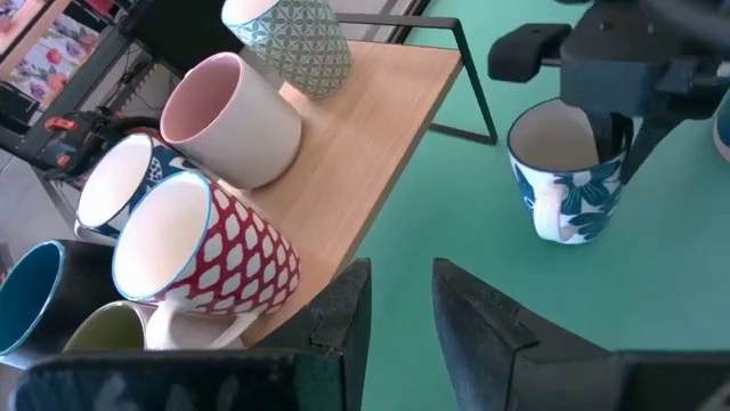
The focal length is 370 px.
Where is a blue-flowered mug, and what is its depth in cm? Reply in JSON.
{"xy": [568, 183], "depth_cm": 25.8}
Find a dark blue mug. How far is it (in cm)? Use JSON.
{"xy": [57, 287], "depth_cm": 25.6}
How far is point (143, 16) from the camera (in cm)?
231.0
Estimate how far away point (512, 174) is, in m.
0.407
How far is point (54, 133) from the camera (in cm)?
236.2
